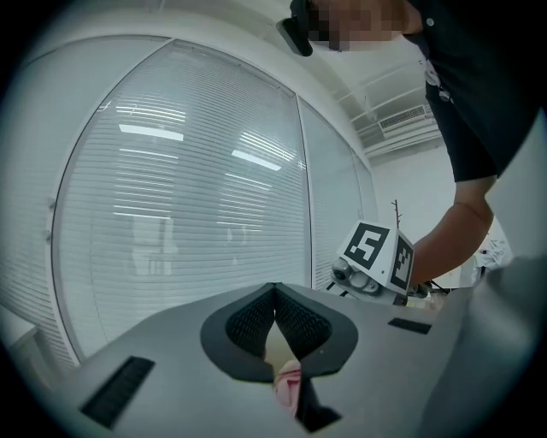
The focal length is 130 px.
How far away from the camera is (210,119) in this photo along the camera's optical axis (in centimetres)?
43.0

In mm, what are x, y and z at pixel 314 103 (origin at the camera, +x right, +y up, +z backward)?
(420, 1186, -1030)

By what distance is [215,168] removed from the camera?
0.432m

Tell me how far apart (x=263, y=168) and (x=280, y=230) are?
29.3cm

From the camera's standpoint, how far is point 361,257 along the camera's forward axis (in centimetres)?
14.7

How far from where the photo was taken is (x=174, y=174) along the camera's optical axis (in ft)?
1.136

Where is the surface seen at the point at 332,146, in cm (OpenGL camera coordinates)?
(54.5, 68.5, -106.1)

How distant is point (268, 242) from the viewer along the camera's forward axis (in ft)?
1.741

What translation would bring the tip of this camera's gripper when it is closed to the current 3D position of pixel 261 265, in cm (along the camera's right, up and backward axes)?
(-5.5, -12.9, -38.7)

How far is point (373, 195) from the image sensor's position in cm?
194.0

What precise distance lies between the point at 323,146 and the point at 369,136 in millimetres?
2192

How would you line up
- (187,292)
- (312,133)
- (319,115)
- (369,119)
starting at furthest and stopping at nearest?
(369,119) → (319,115) → (312,133) → (187,292)

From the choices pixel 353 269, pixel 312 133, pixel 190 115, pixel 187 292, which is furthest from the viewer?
pixel 312 133

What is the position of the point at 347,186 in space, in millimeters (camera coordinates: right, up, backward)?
(710, 326, -1133)

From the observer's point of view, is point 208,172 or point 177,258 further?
point 208,172

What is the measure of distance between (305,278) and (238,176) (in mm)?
585

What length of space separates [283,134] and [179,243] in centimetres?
74.3

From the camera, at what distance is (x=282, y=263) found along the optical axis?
560 millimetres

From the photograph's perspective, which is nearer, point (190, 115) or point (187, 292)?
point (187, 292)

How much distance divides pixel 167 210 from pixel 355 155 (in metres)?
2.128

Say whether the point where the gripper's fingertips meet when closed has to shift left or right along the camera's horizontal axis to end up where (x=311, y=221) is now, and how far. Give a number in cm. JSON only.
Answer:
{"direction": "right", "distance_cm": 19.9}

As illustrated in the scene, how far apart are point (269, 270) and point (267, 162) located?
48.4cm

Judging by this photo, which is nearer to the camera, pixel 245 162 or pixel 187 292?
pixel 187 292

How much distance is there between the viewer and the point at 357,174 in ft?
4.710

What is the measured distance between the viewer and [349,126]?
69.43 inches

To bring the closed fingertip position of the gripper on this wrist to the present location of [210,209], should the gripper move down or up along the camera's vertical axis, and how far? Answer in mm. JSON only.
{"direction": "up", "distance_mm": 89}

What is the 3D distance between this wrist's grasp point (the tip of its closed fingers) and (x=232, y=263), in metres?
0.367
